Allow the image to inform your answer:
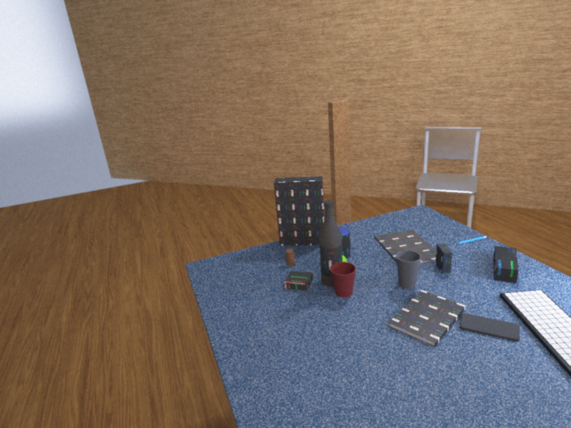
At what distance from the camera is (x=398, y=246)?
1595 millimetres

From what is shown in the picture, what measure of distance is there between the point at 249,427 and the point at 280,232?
0.868 meters

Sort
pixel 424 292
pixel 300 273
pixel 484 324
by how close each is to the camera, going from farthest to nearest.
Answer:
pixel 300 273 > pixel 424 292 > pixel 484 324

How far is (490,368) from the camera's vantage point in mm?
1008

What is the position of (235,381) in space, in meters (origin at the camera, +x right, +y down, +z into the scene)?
(-0.127, 0.430, 1.038)

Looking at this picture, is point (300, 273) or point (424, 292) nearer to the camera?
point (424, 292)

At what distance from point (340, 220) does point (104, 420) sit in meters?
1.859

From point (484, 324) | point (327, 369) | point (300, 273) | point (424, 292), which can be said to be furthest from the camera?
point (300, 273)

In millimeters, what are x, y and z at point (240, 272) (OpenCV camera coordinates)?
(-169, 221, 1533)

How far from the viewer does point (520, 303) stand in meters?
1.202

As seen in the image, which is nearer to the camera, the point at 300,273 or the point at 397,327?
the point at 397,327

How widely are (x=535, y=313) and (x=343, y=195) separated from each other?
177.4 cm

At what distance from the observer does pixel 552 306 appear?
117.8 cm

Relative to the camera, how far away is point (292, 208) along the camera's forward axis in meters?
1.626

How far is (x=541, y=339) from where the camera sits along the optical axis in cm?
106.7

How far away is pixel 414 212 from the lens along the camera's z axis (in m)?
1.901

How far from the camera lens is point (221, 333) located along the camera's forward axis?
1215 millimetres

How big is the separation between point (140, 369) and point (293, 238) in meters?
1.258

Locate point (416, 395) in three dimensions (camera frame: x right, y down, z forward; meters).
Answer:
(0.308, 0.428, 0.952)

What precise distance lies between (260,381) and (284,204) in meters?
0.755

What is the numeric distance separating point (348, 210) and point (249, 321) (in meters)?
1.787

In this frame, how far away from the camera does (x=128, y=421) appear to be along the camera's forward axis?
1.928 m
